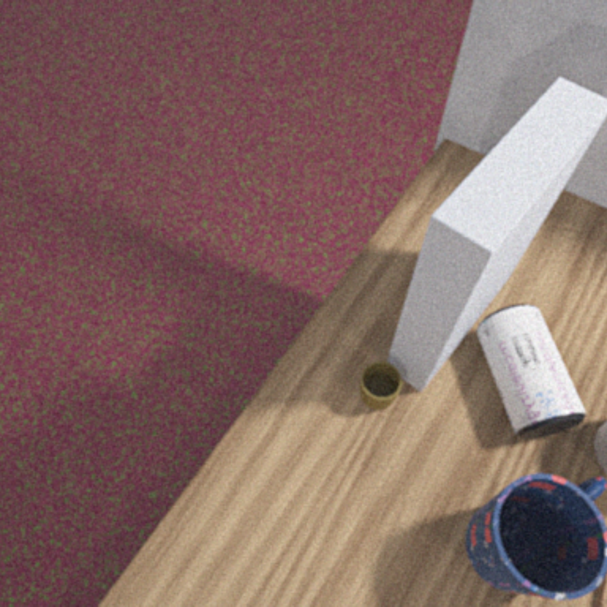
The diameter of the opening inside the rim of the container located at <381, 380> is 0.036 m.
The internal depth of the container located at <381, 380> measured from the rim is 0.036 m.
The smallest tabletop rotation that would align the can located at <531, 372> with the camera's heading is 8 degrees.
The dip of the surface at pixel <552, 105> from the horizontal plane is 0 degrees.
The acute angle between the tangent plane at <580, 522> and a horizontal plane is 87 degrees.
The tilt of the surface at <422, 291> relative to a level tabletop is 90 degrees.
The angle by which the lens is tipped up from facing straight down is 30 degrees.
